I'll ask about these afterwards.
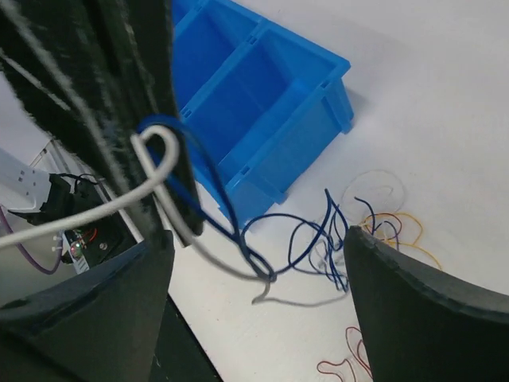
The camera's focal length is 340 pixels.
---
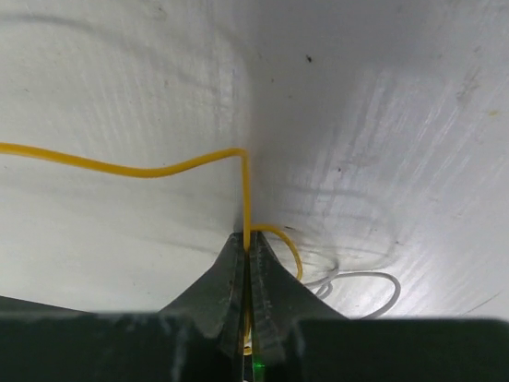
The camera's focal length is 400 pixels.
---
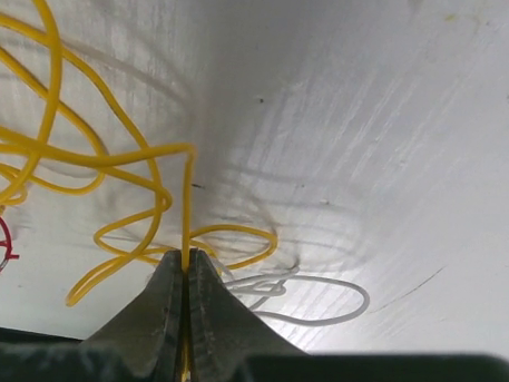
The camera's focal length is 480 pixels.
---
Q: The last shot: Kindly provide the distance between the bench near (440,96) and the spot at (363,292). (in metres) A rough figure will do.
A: 0.10
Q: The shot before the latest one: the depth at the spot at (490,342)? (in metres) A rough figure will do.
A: 0.03
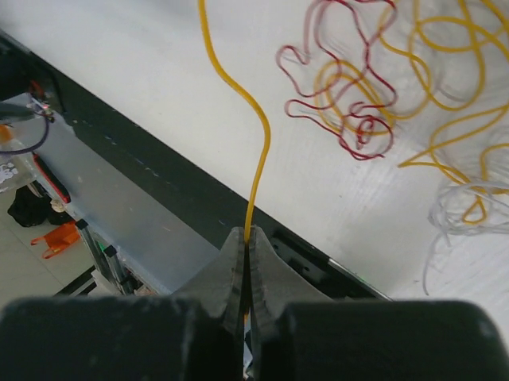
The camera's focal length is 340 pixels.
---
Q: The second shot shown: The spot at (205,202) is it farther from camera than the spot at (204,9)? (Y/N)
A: Y
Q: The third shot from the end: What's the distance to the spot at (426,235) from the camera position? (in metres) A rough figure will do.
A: 0.13
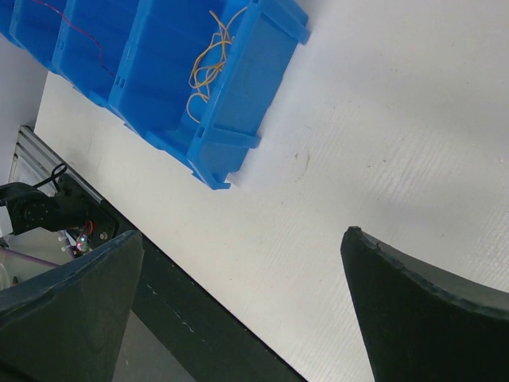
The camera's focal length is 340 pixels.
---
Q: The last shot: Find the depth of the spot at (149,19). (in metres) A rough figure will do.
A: 0.39
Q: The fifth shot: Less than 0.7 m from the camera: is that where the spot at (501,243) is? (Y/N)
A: Y
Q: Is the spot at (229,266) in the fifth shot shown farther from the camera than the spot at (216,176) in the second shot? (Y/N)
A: Y
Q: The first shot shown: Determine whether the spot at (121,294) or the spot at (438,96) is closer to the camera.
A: spot at (121,294)
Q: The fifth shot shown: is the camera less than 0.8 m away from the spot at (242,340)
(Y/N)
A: Y
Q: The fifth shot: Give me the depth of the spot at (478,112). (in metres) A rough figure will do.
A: 0.32
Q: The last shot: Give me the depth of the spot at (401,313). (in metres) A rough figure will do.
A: 0.09
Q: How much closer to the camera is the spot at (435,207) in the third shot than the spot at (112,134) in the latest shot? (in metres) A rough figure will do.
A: 0.46
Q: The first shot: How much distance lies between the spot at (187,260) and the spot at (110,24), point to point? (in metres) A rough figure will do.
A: 0.48
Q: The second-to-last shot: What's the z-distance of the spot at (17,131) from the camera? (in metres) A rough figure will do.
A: 0.84
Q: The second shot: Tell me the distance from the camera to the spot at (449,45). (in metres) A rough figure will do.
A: 0.07
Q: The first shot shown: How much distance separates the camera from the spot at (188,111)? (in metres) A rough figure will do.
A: 0.48
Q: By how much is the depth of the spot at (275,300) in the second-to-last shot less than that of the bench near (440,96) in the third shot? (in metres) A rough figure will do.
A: 0.03
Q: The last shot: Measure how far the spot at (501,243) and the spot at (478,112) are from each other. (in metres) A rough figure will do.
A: 0.12
